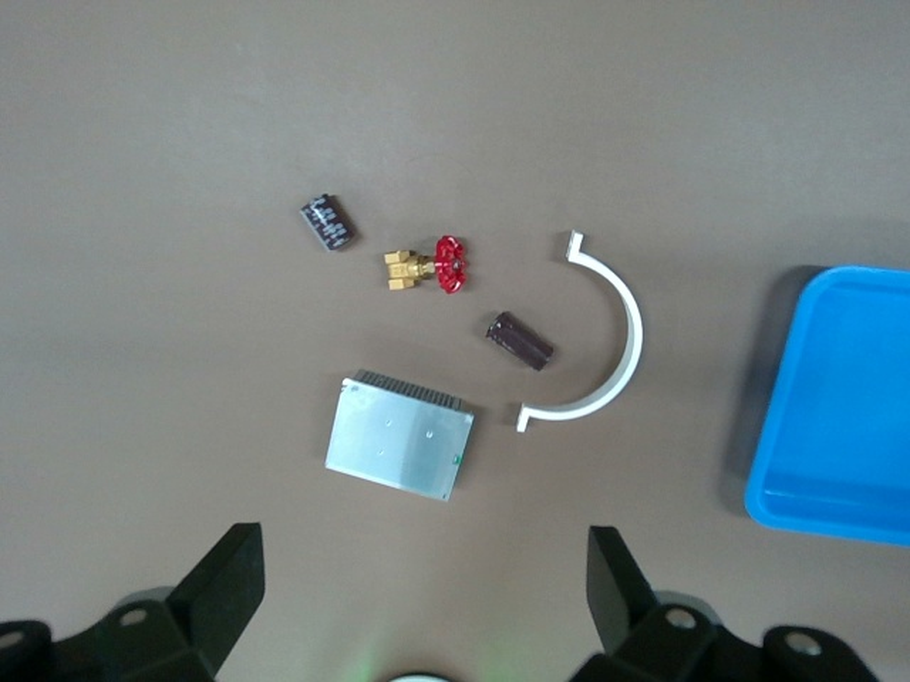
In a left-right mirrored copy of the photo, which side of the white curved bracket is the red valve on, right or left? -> right
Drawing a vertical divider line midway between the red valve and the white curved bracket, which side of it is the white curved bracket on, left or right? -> right
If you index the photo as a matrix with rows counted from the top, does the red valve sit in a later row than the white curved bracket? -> no
